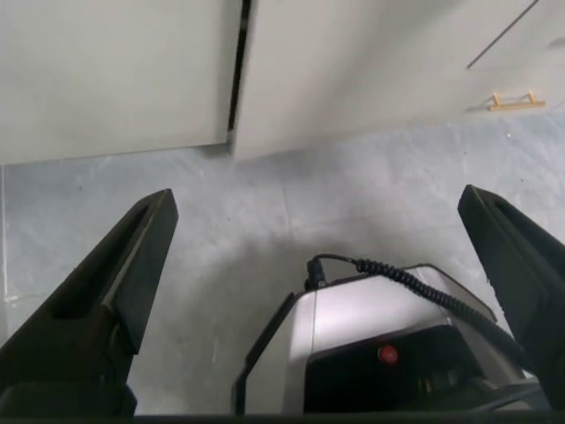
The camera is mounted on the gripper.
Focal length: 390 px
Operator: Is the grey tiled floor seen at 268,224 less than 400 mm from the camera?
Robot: No.
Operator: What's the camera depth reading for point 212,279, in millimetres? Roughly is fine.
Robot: Roughly 778 mm.
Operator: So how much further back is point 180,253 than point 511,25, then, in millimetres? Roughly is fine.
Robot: Roughly 224 mm.
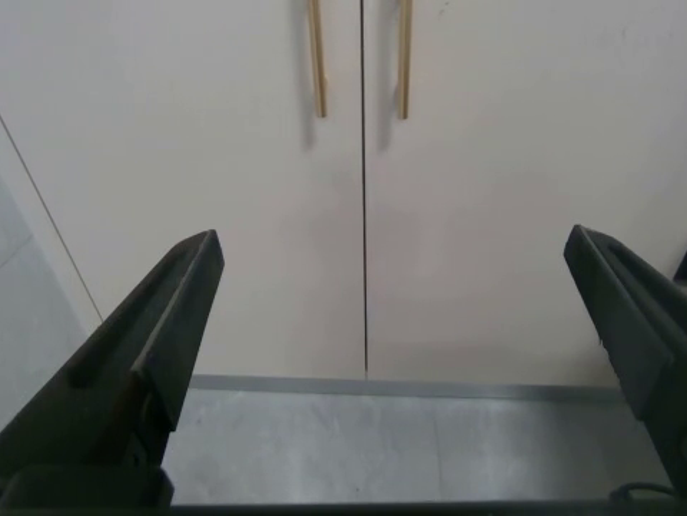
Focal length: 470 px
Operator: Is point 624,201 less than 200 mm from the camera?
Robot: No.
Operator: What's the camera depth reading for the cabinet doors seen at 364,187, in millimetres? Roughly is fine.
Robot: Roughly 541 mm.
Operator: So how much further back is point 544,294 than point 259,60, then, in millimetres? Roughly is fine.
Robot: Roughly 154 mm.
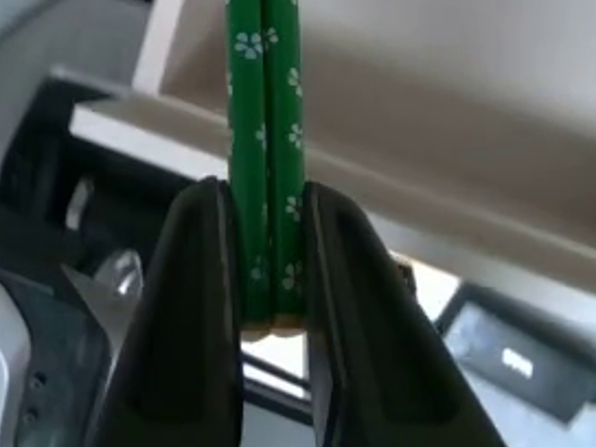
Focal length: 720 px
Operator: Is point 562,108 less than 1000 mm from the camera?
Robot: Yes.
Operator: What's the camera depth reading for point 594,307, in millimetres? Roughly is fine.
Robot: Roughly 418 mm.
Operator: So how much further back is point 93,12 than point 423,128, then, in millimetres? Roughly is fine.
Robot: Roughly 335 mm.
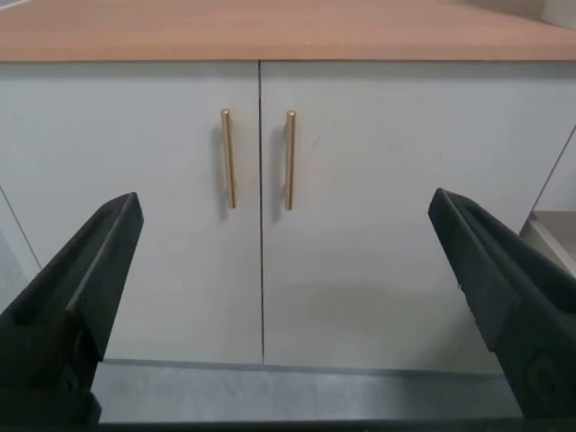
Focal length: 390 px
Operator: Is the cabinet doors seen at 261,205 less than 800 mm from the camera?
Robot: Yes.
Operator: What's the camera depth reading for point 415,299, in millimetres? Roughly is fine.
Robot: Roughly 721 mm.
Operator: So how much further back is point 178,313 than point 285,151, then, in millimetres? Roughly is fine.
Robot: Roughly 208 mm.
